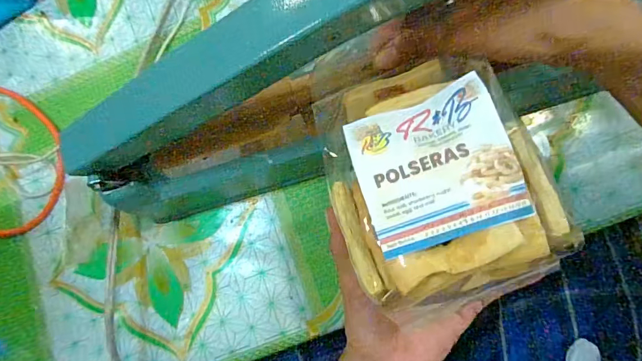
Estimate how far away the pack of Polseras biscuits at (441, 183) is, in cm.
20.0
